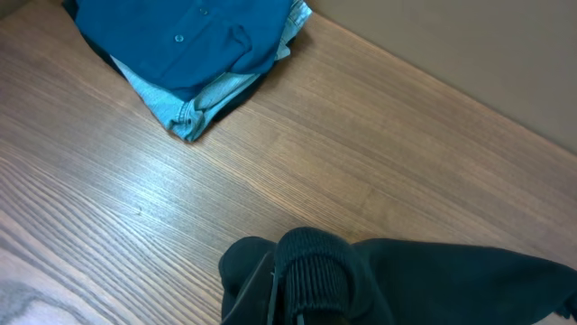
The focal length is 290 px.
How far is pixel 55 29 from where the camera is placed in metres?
0.462

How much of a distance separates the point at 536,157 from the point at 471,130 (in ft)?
0.437

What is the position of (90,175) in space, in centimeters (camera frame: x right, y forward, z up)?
(-26.2, 38.3, -1.6)

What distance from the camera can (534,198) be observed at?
494 millimetres

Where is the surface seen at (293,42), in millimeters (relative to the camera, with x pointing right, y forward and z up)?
(9, 538, 222)

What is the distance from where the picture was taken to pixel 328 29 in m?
0.568

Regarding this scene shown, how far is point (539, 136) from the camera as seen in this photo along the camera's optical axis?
1.812 ft

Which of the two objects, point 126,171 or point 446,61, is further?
point 446,61

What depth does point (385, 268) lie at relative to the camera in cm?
38.9

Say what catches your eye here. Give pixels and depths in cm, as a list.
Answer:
- paler blue cloth (194,104): 40.9 cm

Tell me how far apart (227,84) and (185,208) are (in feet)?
0.618

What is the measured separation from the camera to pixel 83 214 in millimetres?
362

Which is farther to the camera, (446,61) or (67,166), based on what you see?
(446,61)

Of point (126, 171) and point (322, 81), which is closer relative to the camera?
point (126, 171)

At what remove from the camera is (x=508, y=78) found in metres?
0.498

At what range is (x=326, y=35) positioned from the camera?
56.0 centimetres

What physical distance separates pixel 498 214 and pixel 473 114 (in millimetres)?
191

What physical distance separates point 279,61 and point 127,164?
29.6cm
